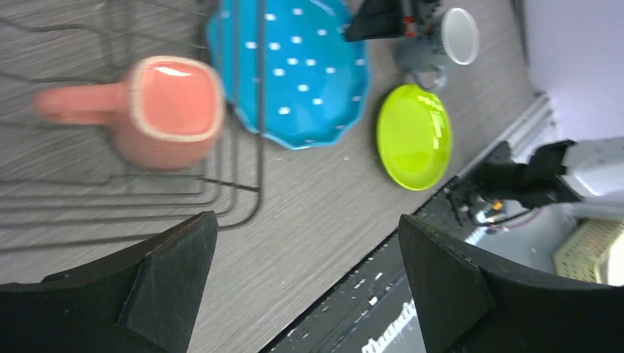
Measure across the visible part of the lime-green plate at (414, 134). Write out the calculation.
True size ~ 15.0 cm
Edges: (414, 84), (414, 190)
Size in pixels = 190 - 84 = 106 px
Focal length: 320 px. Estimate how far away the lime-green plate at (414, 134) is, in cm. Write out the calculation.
Distance from the camera = focal length * true size / size in pixels = 320 * 15.0 / 106 = 45.3 cm
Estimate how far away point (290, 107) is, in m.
0.36
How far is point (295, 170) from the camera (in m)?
0.37
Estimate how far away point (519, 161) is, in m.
0.64
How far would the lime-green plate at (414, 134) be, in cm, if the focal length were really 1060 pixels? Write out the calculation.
Distance from the camera = focal length * true size / size in pixels = 1060 * 15.0 / 106 = 150.0 cm
